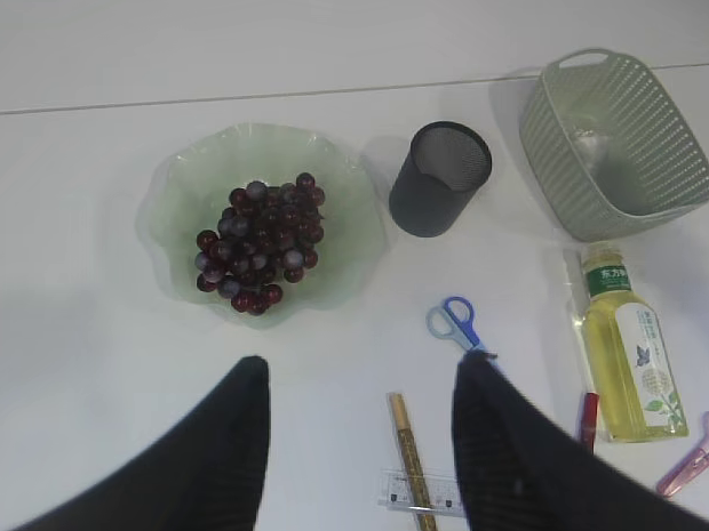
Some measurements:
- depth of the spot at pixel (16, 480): 47 centimeters
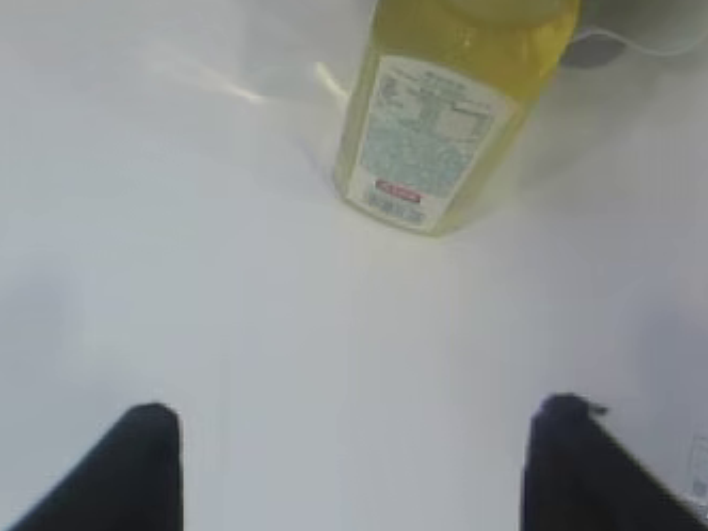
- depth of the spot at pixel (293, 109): 45 centimeters
